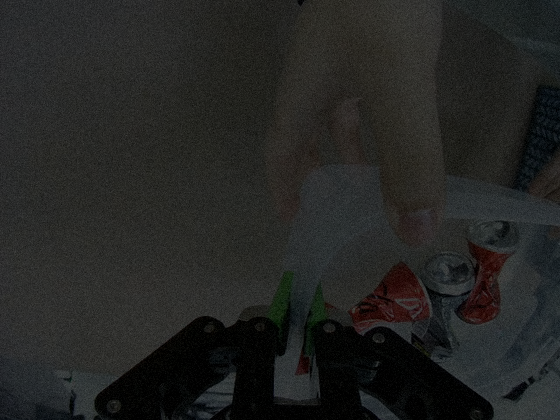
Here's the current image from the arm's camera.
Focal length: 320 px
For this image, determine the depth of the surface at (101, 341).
about 38.5 centimeters
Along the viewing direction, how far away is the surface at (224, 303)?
about 39.4 centimeters
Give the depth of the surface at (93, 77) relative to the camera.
about 24.4 centimeters
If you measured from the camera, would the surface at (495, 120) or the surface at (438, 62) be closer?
the surface at (438, 62)
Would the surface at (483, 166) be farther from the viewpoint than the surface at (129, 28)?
yes
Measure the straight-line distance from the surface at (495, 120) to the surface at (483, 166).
about 7.1 centimeters
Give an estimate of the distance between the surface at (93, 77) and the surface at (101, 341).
about 35.4 centimeters
